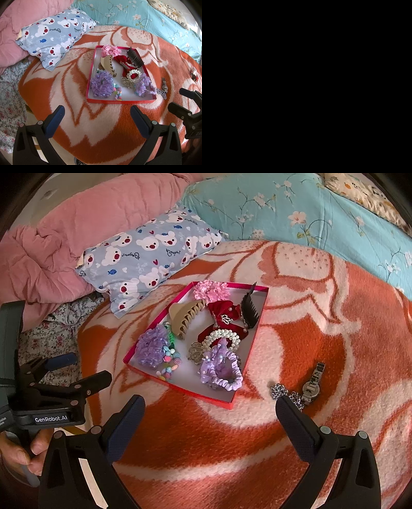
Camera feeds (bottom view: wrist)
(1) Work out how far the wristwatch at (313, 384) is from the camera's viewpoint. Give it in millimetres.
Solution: Roughly 208 mm
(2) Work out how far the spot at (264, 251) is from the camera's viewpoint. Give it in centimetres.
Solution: Roughly 45.1 cm
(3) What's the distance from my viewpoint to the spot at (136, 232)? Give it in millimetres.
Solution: Roughly 386 mm
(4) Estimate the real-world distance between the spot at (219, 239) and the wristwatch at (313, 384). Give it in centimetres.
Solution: Roughly 64.9 cm
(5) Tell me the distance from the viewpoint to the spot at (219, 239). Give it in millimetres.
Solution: Roughly 567 mm
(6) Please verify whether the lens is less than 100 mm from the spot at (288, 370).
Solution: No
